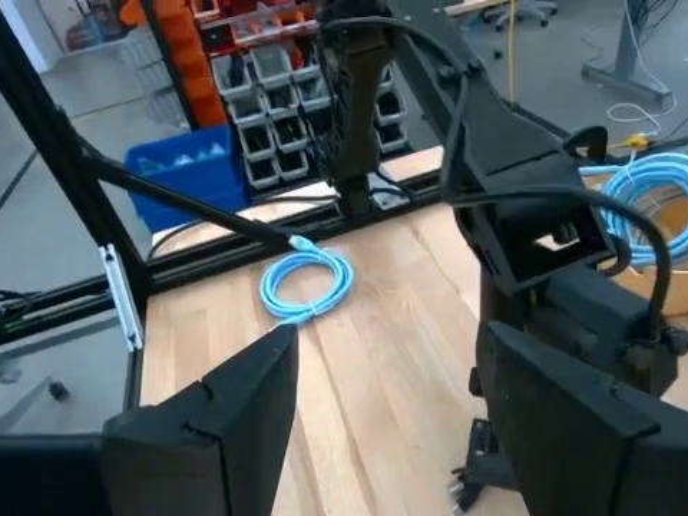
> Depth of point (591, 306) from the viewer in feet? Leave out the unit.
0.8
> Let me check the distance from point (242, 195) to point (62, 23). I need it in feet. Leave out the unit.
16.1
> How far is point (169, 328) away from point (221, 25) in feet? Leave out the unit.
6.3
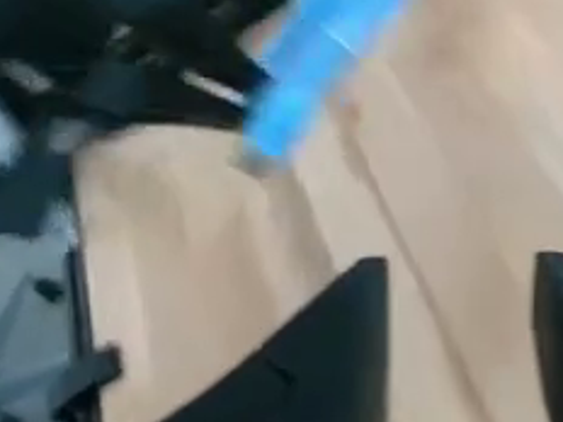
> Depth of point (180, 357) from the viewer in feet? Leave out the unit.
1.7
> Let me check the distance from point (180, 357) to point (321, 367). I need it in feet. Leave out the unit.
1.5
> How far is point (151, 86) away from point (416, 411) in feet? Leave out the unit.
0.7
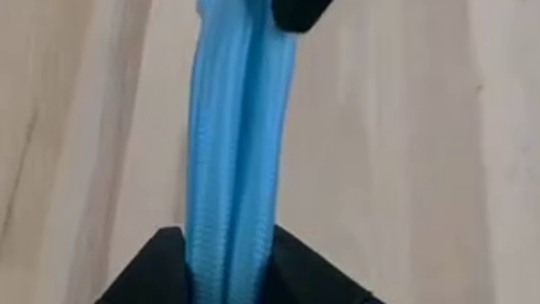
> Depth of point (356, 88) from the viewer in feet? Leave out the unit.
1.4
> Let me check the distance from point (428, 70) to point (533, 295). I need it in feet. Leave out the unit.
0.5
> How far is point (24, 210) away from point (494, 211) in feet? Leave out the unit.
1.0
